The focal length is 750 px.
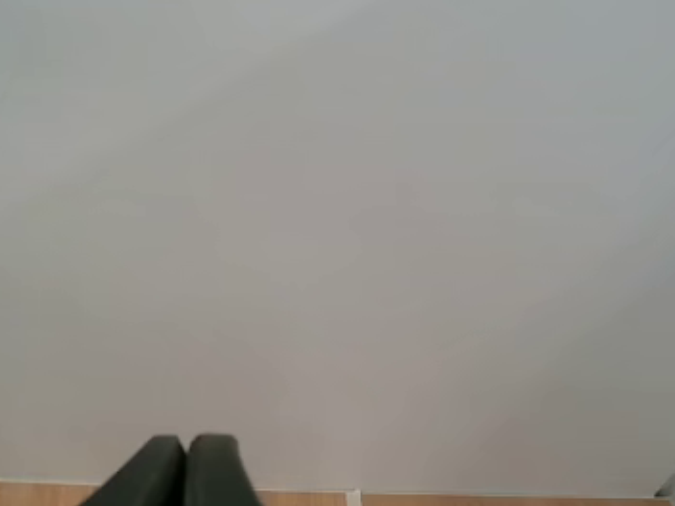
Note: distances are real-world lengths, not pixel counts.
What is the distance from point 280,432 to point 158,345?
124 millimetres

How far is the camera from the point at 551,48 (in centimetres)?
35.5

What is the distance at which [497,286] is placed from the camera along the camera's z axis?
0.455m

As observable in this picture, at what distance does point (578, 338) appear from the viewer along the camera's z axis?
49.5 cm

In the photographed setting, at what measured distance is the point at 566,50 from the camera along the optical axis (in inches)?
14.06

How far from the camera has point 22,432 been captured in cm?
50.7

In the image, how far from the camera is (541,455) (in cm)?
58.1

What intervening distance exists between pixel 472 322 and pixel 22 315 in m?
0.277

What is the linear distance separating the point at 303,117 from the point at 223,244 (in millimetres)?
90

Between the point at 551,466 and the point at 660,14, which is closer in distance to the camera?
the point at 660,14

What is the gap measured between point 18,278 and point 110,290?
52 millimetres

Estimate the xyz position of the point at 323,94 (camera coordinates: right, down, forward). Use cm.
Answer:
(-0.8, -7.5, 35.7)

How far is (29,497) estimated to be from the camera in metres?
0.537

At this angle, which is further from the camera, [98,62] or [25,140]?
[25,140]

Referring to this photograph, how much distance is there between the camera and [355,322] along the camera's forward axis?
1.525 feet

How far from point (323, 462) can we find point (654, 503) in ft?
0.935

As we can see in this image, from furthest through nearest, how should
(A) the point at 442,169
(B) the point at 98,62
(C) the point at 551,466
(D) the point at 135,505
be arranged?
(C) the point at 551,466 → (A) the point at 442,169 → (B) the point at 98,62 → (D) the point at 135,505

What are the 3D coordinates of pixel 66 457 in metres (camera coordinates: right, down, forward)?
(-0.201, 0.151, 0.531)

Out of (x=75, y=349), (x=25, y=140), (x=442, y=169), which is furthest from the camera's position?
(x=75, y=349)

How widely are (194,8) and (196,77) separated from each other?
0.109 feet

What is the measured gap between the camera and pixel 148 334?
453mm

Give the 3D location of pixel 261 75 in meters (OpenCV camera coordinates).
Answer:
(-0.036, -0.083, 0.347)
